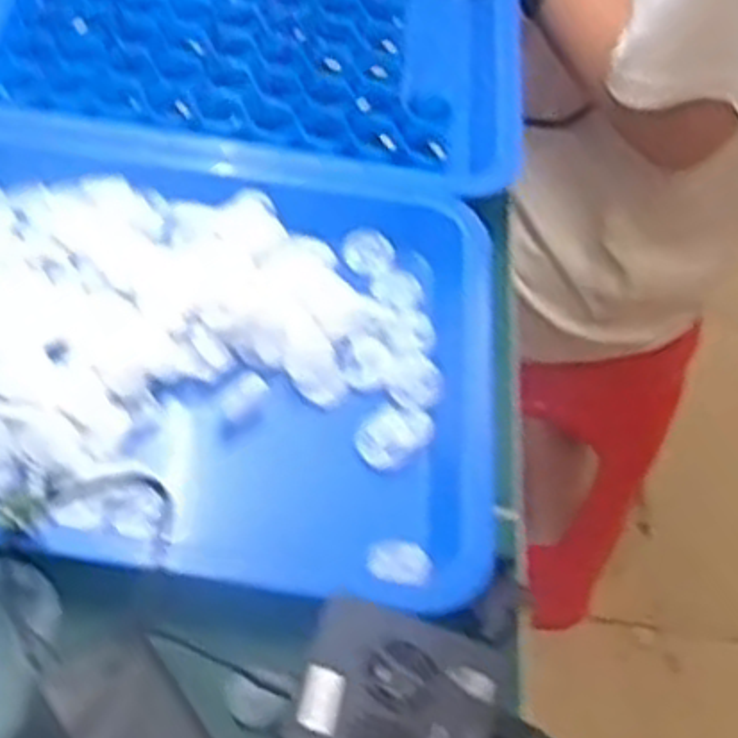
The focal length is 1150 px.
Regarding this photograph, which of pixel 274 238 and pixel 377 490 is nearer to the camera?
pixel 377 490

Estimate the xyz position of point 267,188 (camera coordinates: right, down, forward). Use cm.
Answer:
(-5.9, -10.2, 65.7)

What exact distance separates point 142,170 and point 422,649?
326mm

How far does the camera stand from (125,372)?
56.2cm

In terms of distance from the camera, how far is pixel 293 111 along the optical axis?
0.690m

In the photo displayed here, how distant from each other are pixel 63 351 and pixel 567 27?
1.456 ft

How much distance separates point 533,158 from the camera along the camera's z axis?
92.4 centimetres

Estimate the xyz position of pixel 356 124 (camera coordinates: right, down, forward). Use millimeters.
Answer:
(-10, -143, 693)

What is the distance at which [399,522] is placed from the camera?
555mm

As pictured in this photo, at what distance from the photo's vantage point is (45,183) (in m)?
0.628

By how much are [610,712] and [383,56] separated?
2.848 ft

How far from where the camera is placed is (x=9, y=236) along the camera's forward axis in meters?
0.600

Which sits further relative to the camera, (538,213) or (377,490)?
(538,213)

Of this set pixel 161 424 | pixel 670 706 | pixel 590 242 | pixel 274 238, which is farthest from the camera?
pixel 670 706

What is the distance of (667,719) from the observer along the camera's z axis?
1378 millimetres

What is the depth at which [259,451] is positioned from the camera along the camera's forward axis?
56.6cm

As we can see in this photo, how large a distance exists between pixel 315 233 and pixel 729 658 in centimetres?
98.0

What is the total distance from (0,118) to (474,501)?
0.346 m

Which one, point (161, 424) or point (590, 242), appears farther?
point (590, 242)

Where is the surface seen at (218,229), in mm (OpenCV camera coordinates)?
(-83, -75, 624)

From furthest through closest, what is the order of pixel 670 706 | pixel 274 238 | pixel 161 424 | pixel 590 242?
pixel 670 706, pixel 590 242, pixel 274 238, pixel 161 424

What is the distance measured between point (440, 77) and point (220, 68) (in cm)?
13.5

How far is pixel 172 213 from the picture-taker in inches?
25.28
